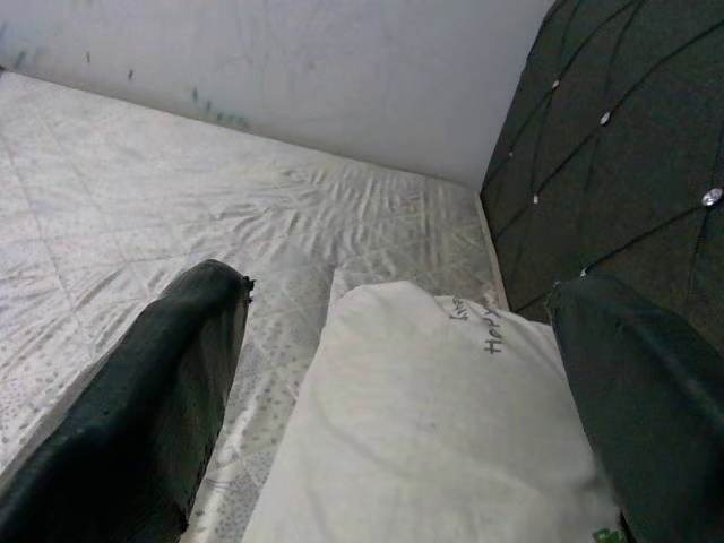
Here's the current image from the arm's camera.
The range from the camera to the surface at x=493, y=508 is 336 millimetres.
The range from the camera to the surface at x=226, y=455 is 506 millimetres.
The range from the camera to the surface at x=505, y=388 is 450 millimetres.
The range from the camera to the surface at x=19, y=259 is 683 millimetres.
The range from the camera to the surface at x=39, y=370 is 537 millimetres.
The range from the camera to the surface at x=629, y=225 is 536 millimetres.
